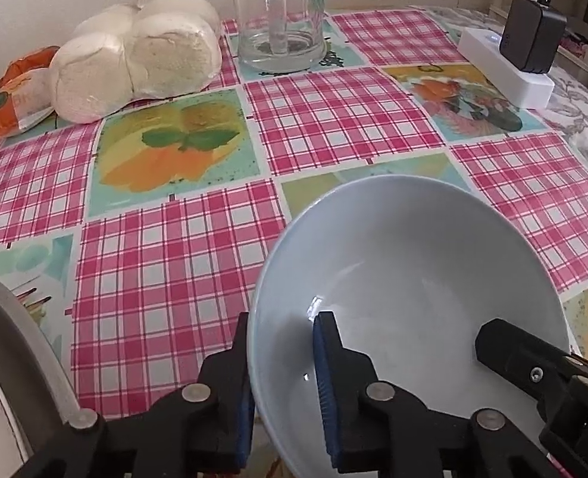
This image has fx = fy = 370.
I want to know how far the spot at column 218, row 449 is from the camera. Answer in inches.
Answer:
Approx. 2.6 in
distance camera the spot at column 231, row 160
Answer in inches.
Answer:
Approx. 8.8 in
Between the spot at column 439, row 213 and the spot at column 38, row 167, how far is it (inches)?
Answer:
Approx. 10.8 in
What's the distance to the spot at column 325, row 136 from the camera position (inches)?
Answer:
Approx. 9.2 in
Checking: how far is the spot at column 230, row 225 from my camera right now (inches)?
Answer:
Approx. 7.7 in
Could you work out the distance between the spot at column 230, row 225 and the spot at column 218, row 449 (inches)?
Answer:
Approx. 5.5 in
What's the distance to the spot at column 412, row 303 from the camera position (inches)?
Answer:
Approx. 5.6 in
